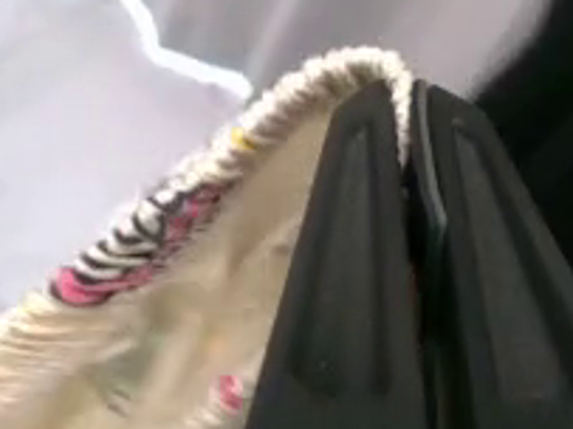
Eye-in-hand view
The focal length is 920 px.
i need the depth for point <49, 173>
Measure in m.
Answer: 1.169 m
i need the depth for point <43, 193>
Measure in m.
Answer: 1.151 m
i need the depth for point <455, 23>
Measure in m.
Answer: 1.114 m
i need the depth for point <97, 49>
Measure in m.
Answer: 1.308 m
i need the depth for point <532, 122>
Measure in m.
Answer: 0.488 m
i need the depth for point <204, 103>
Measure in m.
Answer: 1.324 m
